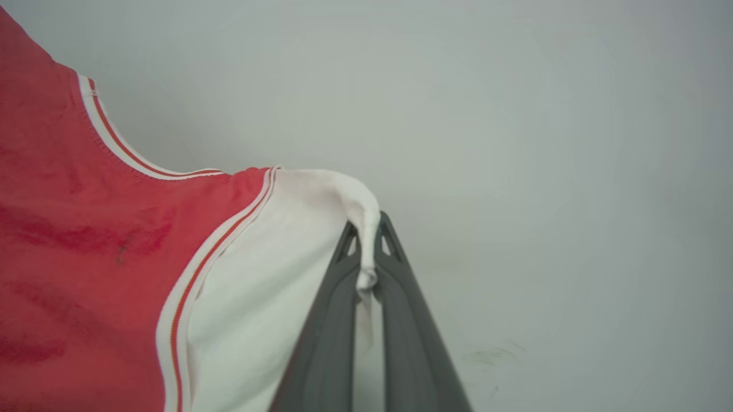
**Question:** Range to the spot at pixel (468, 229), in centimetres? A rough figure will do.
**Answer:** roughly 38 cm

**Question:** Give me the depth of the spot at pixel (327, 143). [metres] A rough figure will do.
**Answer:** roughly 0.36 m

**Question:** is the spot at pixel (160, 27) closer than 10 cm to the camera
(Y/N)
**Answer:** N

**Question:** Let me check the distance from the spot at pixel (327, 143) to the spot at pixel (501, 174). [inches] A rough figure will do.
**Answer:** roughly 9 in

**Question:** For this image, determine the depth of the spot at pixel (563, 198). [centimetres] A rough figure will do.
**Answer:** roughly 35 cm

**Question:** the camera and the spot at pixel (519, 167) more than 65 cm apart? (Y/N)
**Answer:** N

